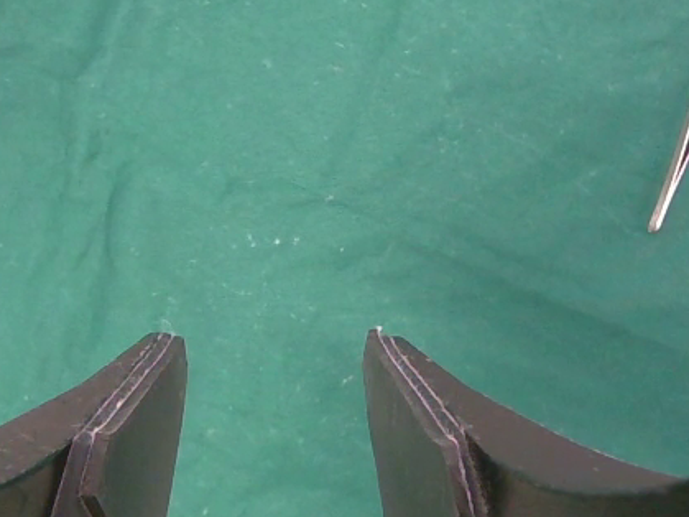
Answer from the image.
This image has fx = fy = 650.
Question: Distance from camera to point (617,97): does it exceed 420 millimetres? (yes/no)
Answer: No

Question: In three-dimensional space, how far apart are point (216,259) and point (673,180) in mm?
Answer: 200 millimetres

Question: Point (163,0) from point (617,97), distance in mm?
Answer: 211 millimetres

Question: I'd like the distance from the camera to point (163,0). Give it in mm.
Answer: 306 millimetres

